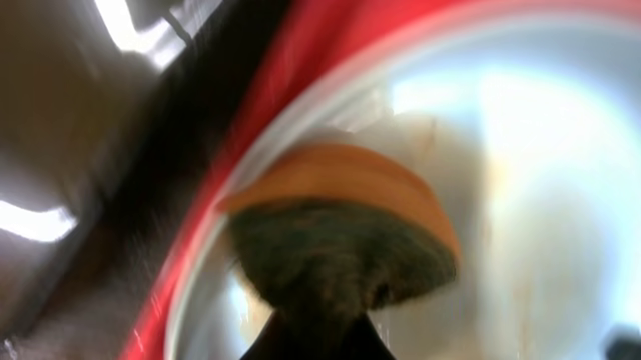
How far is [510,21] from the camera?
0.09 meters

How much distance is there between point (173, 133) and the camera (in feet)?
0.26

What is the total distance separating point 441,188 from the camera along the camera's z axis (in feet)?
0.32

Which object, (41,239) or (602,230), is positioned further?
(602,230)

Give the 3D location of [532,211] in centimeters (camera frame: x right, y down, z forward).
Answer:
(7.0, 1.0, 10.7)

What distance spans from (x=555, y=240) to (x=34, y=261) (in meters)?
0.15

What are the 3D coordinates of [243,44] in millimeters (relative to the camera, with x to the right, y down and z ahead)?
(-18, -32, 76)

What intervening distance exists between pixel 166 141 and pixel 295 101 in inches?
1.30

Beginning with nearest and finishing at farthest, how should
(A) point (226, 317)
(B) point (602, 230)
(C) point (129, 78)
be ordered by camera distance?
(C) point (129, 78)
(A) point (226, 317)
(B) point (602, 230)

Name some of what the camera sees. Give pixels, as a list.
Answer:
- orange sponge [340, 231]

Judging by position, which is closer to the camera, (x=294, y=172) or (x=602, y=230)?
(x=294, y=172)

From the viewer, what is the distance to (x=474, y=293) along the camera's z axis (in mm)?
114

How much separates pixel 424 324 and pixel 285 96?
0.09 metres

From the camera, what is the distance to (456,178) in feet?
0.32

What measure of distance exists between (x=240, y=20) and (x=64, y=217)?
0.206 feet

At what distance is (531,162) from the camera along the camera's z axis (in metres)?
0.10

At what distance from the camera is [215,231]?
0.08 meters

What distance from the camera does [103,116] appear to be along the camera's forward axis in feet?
0.24
